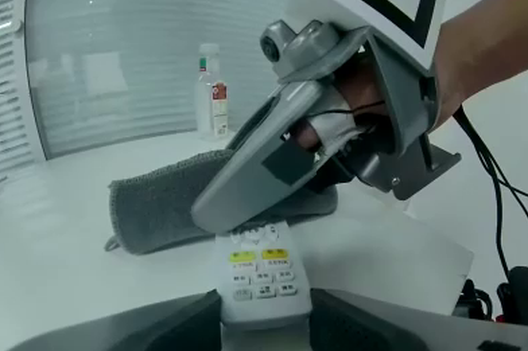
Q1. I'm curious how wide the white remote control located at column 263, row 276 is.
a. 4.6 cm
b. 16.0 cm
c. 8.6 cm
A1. a

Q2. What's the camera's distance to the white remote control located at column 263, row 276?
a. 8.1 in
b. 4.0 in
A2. b

